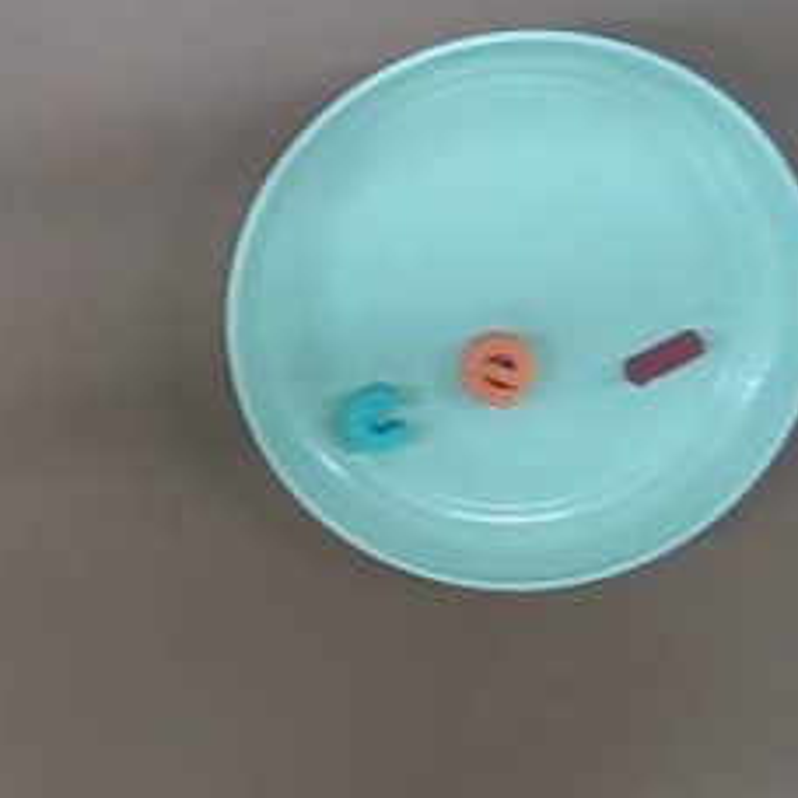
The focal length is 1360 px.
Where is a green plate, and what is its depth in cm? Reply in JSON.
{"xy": [565, 194], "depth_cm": 46.2}
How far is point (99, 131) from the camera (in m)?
0.474
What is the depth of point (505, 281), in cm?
47.4
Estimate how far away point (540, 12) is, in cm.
44.8
